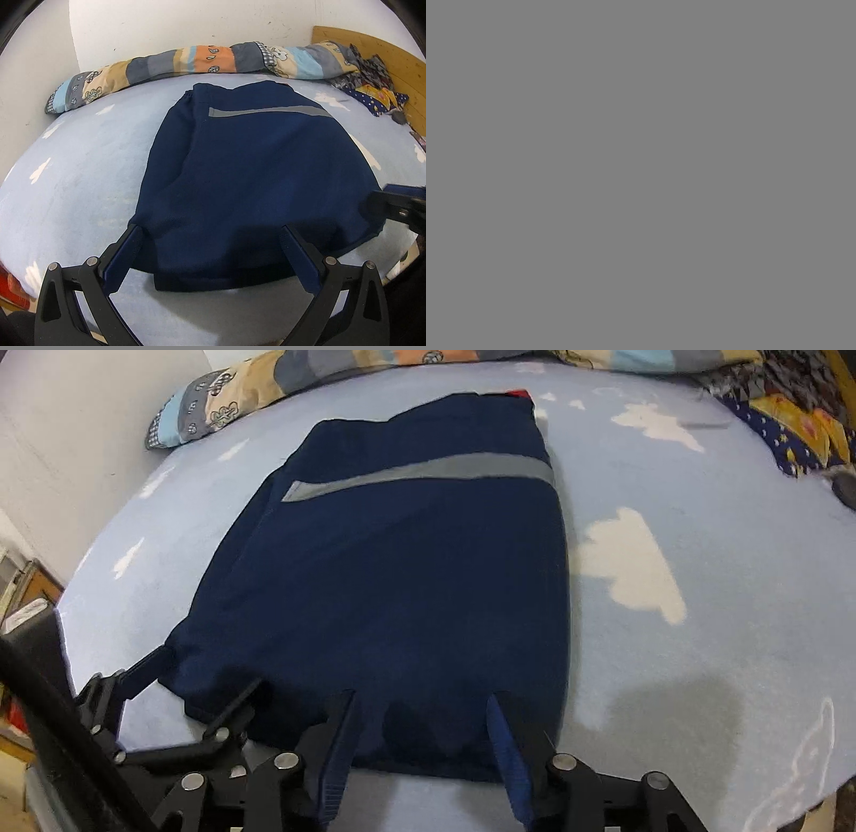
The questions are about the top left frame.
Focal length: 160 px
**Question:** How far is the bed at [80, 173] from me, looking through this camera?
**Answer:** 20.9 cm

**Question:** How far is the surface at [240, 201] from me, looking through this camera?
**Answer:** 11.6 cm

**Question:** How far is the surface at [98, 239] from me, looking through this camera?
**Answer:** 13.3 cm

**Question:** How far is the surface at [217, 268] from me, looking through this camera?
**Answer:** 9.4 cm

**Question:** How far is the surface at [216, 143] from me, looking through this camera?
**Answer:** 15.4 cm

